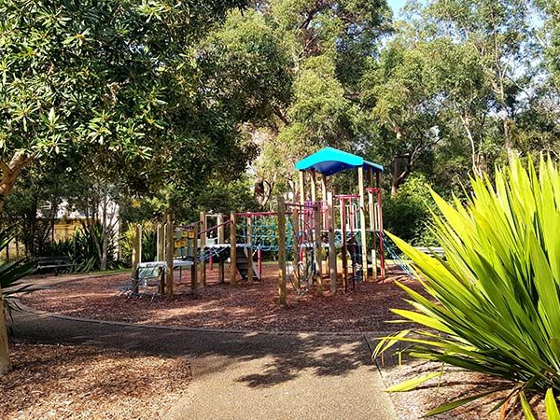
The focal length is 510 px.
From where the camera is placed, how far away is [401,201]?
74.6ft

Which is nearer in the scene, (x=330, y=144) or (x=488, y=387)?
(x=488, y=387)

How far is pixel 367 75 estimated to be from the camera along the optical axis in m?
23.0

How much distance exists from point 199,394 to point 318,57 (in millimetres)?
19486

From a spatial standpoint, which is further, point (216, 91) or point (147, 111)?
point (216, 91)

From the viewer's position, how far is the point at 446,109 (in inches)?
986

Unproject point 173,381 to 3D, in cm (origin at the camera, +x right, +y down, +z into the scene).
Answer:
(-99, 158, 470)

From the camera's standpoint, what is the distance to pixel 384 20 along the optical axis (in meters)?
25.6

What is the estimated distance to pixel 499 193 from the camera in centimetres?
397

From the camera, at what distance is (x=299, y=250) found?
41.6 feet

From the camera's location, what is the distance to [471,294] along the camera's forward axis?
133 inches

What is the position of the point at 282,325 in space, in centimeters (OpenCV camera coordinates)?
(3, 167, 734)

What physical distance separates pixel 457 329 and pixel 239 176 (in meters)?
5.95

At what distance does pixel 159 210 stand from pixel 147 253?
279 centimetres

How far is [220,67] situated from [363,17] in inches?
756

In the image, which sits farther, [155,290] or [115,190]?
[115,190]

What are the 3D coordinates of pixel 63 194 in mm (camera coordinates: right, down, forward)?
(-7875, -562, 18634)

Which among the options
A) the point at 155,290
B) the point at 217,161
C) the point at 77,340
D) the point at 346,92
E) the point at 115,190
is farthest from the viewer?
the point at 346,92

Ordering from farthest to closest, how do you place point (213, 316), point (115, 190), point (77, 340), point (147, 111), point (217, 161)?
point (115, 190)
point (213, 316)
point (77, 340)
point (217, 161)
point (147, 111)

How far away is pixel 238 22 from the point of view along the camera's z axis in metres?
19.9

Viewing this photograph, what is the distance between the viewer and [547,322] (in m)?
3.11

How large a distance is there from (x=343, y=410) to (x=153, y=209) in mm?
17873

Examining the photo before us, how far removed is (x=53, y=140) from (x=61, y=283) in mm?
12181
